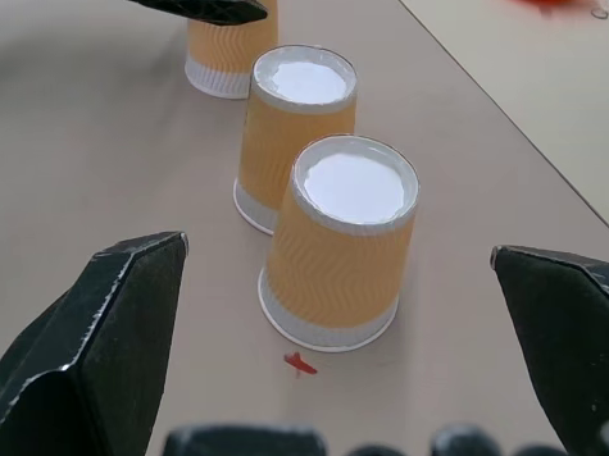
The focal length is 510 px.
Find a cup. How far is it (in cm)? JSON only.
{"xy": [331, 277], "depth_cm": 21.2}
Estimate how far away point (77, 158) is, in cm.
31.4
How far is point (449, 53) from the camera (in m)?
0.460
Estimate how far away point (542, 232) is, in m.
0.318
